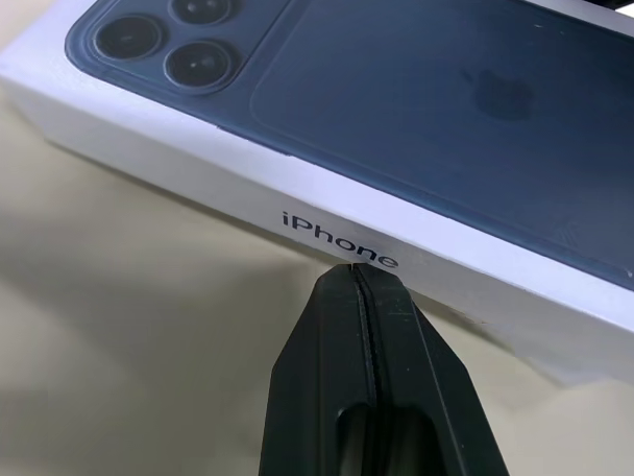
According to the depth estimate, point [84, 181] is 110 mm from the camera.
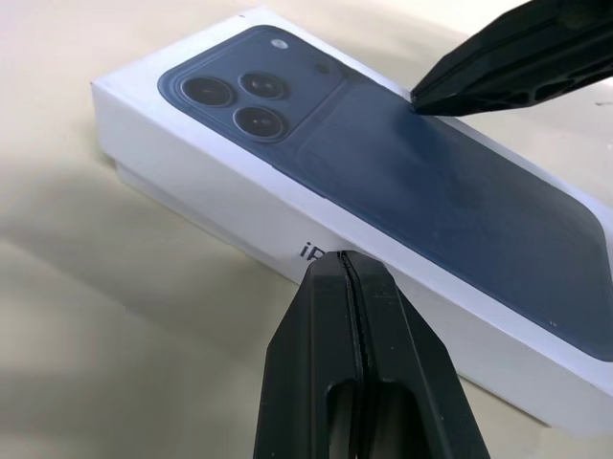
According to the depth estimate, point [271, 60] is 128 mm from the camera.
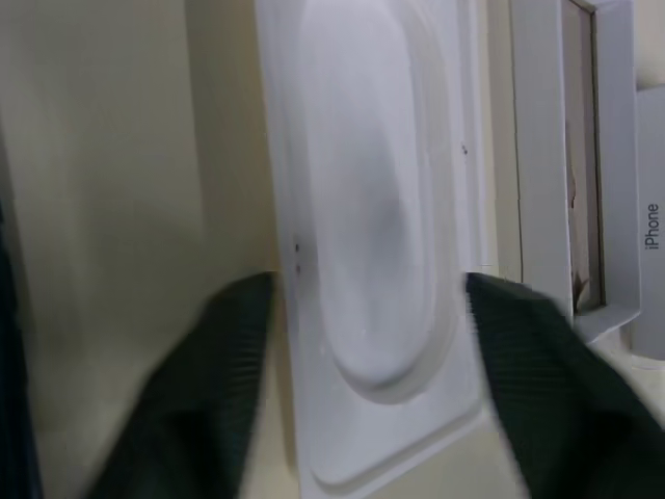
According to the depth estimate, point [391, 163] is 132 mm from the camera.
